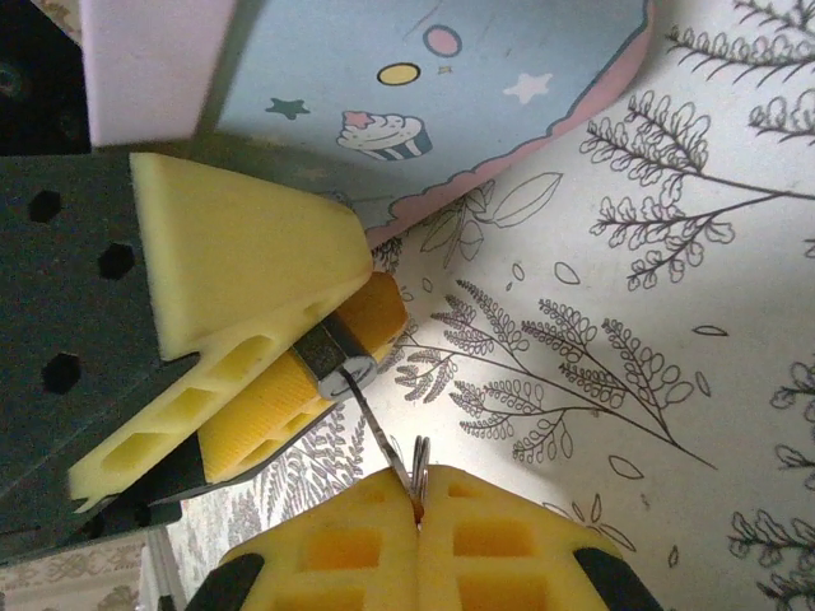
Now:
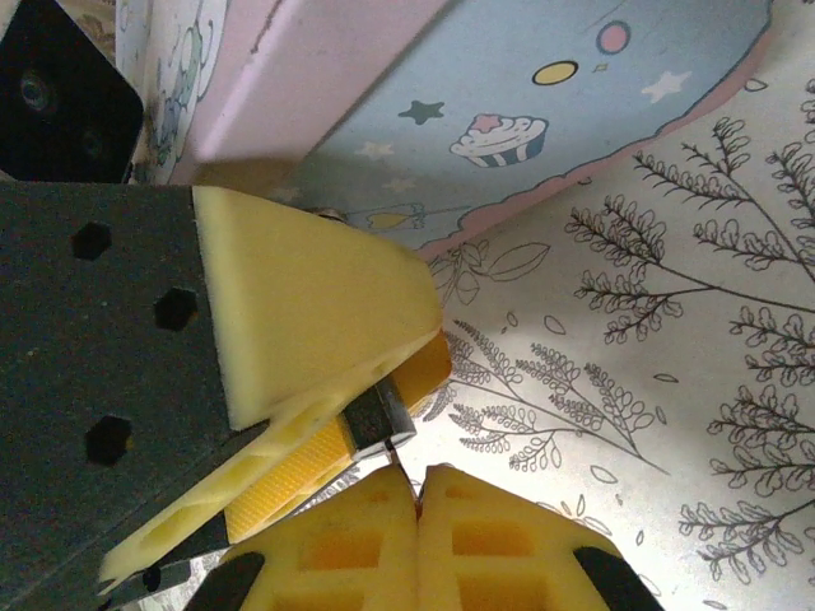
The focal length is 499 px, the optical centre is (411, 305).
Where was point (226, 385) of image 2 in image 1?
moved
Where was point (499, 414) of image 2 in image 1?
[503, 391]
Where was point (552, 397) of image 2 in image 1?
[562, 367]
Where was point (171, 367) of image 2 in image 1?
moved
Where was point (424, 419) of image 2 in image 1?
[424, 400]
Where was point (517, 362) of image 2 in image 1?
[523, 324]
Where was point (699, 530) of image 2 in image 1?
[760, 551]
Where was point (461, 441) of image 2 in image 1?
[461, 425]
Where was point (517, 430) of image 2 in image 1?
[522, 411]
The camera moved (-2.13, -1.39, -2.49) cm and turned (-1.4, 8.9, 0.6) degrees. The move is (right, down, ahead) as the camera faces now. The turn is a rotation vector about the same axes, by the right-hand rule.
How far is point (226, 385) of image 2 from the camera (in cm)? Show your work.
Same point in image 1: it moved, so can't triangulate
Depth ≈ 6.2 cm
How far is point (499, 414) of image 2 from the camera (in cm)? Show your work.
Same point in image 1: (503, 391)
Lens distortion: small
Without the rotation = (503, 391) rotated by (1.4, -8.9, -0.6) degrees = (425, 377)
Disparity in x = 425 - 499 = -74 px
Pixels from centre = 425 - 411 = 14 px
Depth = (focal length * move right - pixels from centre * move ahead) / disparity = (499 * (-2.13) - 14 * (-2.49)) / (-74) = (-1062.87 - (-34.86)) / (-74) = -1028.01 / (-74) = 13.9 cm
